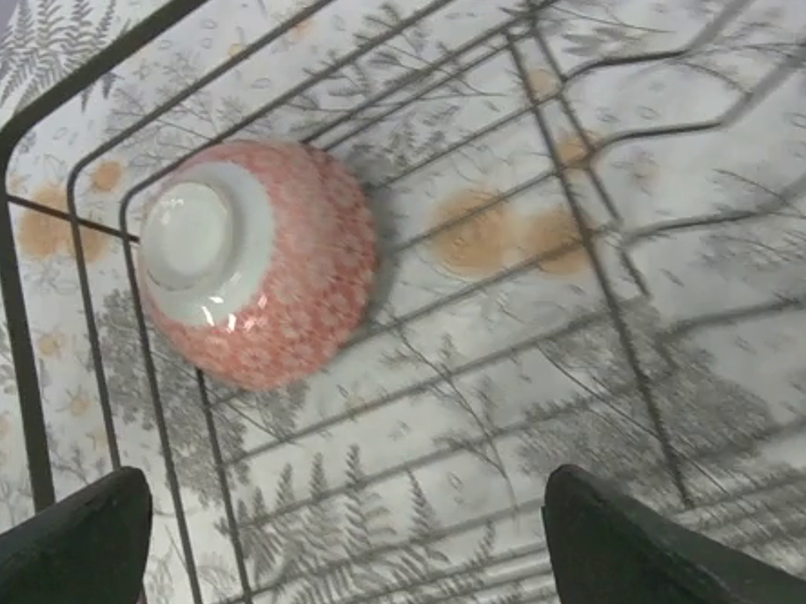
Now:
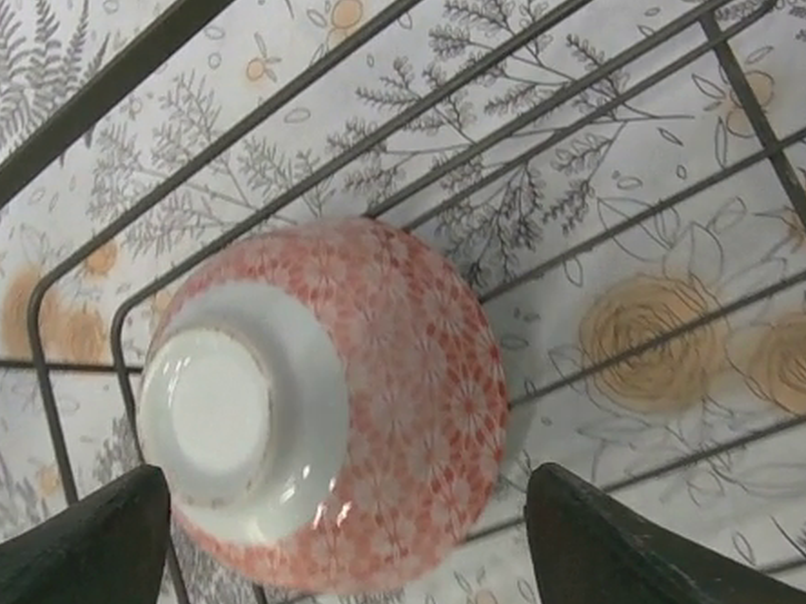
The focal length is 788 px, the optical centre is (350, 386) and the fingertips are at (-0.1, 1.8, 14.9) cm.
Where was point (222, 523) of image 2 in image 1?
[185, 307]
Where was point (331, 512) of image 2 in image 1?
[257, 299]
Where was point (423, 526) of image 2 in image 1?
[315, 322]
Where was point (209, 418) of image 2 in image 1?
[187, 236]
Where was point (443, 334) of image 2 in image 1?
[338, 204]
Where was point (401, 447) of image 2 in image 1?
[304, 262]
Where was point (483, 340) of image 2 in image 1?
[363, 215]
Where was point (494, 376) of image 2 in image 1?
[368, 237]
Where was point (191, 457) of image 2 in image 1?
[173, 263]
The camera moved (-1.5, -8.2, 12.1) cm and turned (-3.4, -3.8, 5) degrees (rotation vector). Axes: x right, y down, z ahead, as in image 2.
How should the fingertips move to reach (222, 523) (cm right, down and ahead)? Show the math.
Same point in image 1: (185, 307)
Lens distortion: small
Without the rotation = (185, 307) rotated by (3.4, 3.8, -5) degrees = (230, 273)
Parallax in y = 273 - 523 = -250 px
Pixels from centre = 273 - 386 = -113 px
Depth = (focal length * move down - pixels from centre * move ahead) / parallax = (788 * (-8.2) - (-113) * 12.1) / (-250) = (-6461.6 - (-1367.3)) / (-250) = -5094.3 / (-250) = 20.4 cm
Right of the camera = (x - centre x) * depth / focal length = (222 - 350) * 20.4 / 788 = -3.3 cm
Down from the camera = (y - centre y) * depth / focal length = (523 - 386) * 20.4 / 788 = 3.5 cm
From the fingertips = (right, down, depth) - fingertips = (-3.3, 3.5, 20.4) - (-0.1, 1.8, 14.9) = (-3.2, 1.7, 5.5) cm
Is that point where the fingertips would close? no
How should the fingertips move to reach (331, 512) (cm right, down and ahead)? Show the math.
Same point in image 1: (257, 299)
Lens distortion: small
Without the rotation = (257, 299) rotated by (3.4, 3.8, -5) degrees = (300, 258)
Parallax in y = 258 - 512 = -254 px
Pixels from centre = 258 - 386 = -128 px
Depth = (focal length * move down - pixels from centre * move ahead) / parallax = (788 * (-8.2) - (-128) * 12.1) / (-254) = (-6461.6 - (-1548.8)) / (-254) = -4912.8 / (-254) = 19.3 cm
Right of the camera = (x - centre x) * depth / focal length = (331 - 350) * 19.3 / 788 = -0.5 cm
Down from the camera = (y - centre y) * depth / focal length = (512 - 386) * 19.3 / 788 = 3.1 cm
From the fingertips = (right, down, depth) - fingertips = (-0.5, 3.1, 19.3) - (-0.1, 1.8, 14.9) = (-0.4, 1.3, 4.4) cm
Is that point where the fingertips would close? no
